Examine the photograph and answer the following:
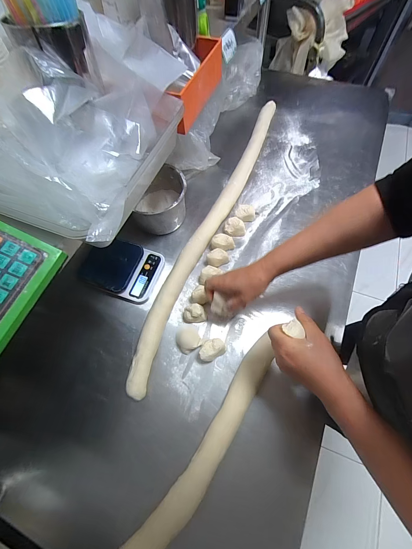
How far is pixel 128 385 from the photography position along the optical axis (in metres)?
0.482

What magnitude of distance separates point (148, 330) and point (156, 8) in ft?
1.796

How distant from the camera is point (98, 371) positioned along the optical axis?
0.520 meters

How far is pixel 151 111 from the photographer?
0.410 meters

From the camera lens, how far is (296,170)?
741mm

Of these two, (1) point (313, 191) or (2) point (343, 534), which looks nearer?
(1) point (313, 191)

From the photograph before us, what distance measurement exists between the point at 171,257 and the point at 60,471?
59.9 cm

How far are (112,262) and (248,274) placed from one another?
0.334 metres

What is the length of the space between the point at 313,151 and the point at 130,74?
597 mm

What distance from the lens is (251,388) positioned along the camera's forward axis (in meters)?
0.463

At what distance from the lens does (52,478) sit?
597 mm

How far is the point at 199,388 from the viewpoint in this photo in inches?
19.70

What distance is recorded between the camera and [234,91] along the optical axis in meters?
0.822

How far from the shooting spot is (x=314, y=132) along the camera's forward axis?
2.638ft

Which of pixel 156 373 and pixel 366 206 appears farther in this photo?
pixel 156 373

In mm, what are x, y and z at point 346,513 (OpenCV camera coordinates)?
(548, 934, 965)

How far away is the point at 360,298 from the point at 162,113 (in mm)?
1368

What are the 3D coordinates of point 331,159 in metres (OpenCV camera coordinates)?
(0.379, -0.347, 0.747)

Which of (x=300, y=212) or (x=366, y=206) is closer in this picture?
(x=366, y=206)

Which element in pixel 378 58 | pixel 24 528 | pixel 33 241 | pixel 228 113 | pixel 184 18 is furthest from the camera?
pixel 378 58

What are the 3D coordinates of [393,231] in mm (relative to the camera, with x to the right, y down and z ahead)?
(281, -65, 371)

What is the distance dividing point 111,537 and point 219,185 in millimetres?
894

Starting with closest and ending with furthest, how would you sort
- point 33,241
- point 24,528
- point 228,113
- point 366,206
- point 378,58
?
point 33,241, point 366,206, point 24,528, point 228,113, point 378,58
